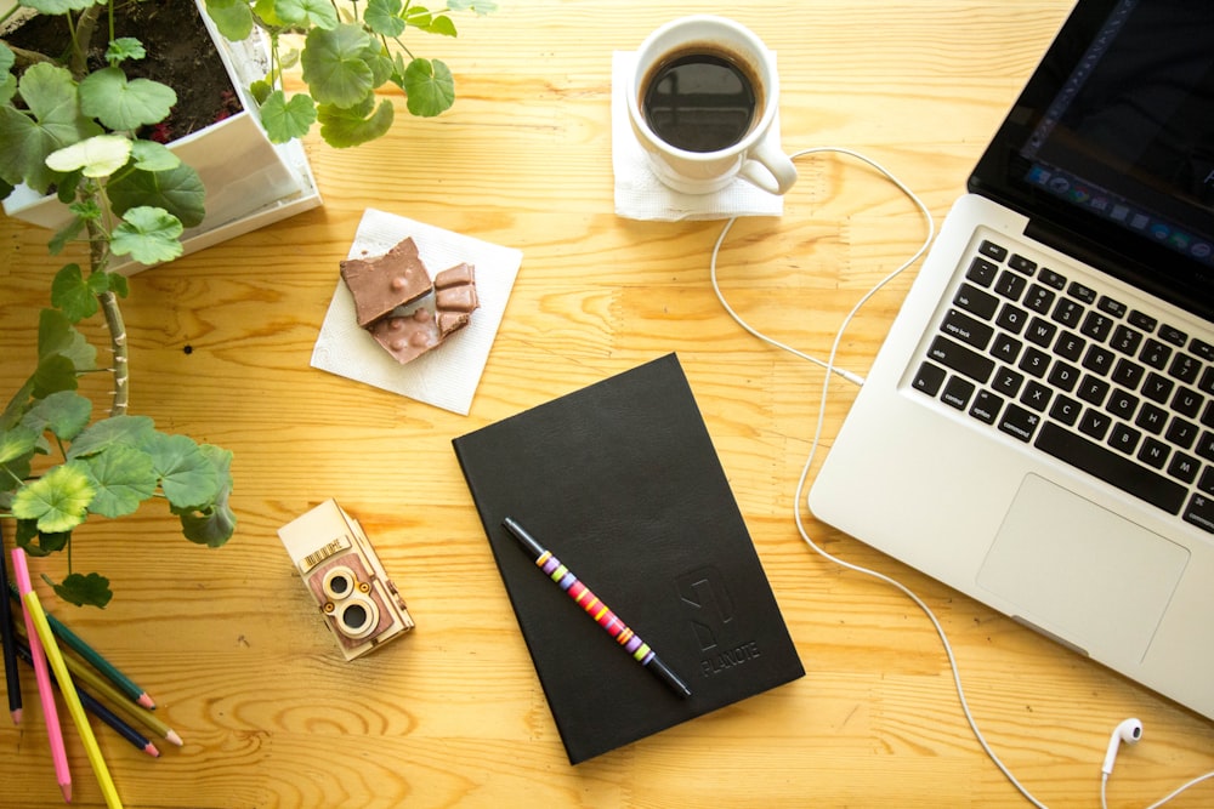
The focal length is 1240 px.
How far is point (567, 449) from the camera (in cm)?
73.8
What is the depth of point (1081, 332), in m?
0.704
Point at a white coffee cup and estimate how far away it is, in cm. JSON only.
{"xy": [716, 151], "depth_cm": 71.5}
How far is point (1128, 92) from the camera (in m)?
0.641
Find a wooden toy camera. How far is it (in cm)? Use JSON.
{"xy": [346, 579], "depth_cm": 71.0}
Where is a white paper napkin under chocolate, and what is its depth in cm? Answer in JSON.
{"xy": [448, 357], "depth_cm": 74.8}
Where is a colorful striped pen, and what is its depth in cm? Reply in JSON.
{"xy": [596, 609], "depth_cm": 72.1}
